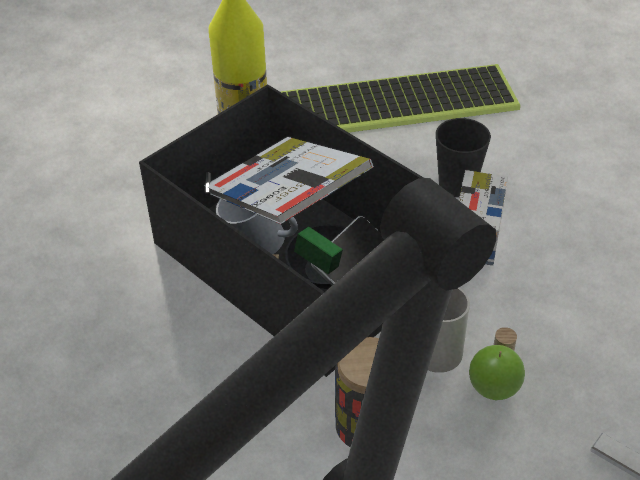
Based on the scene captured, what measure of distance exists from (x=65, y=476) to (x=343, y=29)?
42.72 inches

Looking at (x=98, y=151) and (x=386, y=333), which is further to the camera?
(x=98, y=151)

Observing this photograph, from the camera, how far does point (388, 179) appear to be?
147.9cm

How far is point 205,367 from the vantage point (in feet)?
4.60

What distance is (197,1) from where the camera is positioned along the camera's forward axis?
2076 mm

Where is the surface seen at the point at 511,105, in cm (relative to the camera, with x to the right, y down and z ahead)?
(34.5, -24.2, 179.1)

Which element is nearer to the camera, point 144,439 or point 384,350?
point 384,350

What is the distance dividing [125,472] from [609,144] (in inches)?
47.46

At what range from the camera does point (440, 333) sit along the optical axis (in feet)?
4.36

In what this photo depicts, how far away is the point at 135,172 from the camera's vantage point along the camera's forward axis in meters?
1.70

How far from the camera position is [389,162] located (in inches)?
57.29

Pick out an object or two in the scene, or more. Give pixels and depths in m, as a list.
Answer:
- book [288,178]: 1.399 m
- cup [459,161]: 1.573 m

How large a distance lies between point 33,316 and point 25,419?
0.18 meters

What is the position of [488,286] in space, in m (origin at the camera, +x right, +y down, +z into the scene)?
(0.254, 0.070, 1.502)

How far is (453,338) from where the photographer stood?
1340 mm

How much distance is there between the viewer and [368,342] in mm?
1250

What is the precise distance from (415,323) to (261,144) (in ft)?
2.78

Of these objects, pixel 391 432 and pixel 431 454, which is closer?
pixel 391 432
